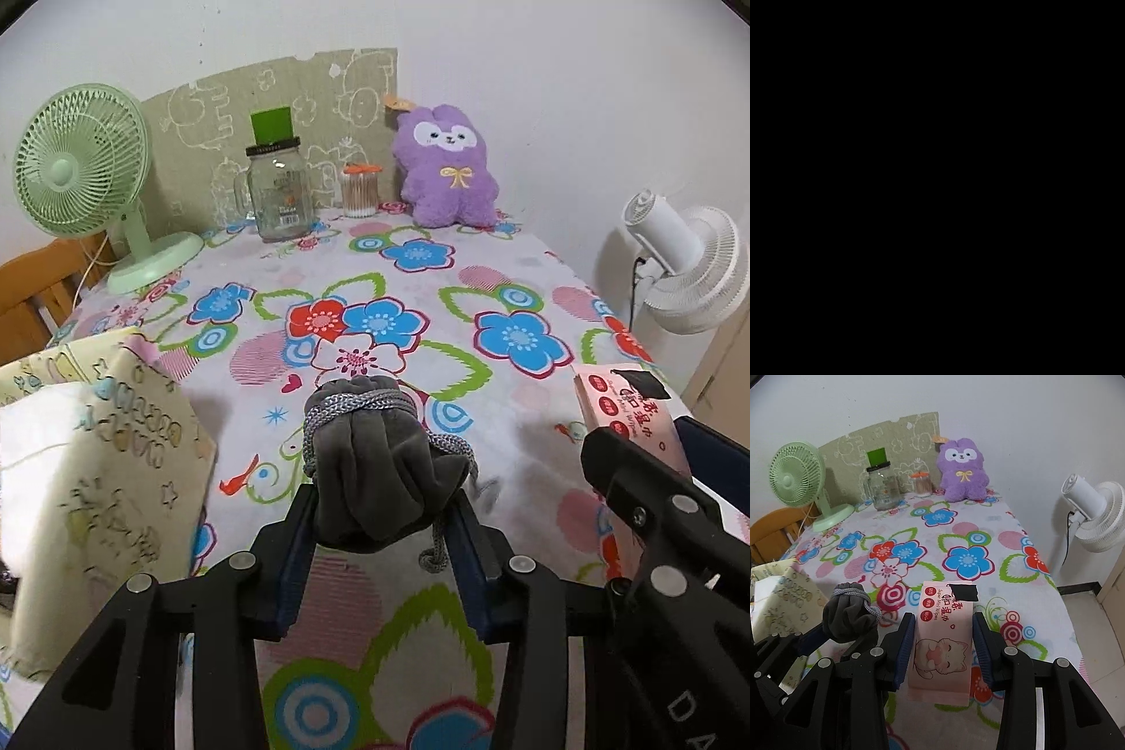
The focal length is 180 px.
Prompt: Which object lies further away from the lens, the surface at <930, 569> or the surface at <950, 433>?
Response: the surface at <950, 433>

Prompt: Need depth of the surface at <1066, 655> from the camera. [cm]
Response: 13.9 cm

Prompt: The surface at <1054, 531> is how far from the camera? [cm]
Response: 67.7 cm

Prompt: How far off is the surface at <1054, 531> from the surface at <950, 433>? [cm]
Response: 60.0 cm

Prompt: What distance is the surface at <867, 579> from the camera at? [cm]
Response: 28.1 cm

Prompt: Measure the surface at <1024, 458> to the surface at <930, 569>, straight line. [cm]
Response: 54.6 cm

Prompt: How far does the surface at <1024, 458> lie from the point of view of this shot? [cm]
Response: 49.8 cm

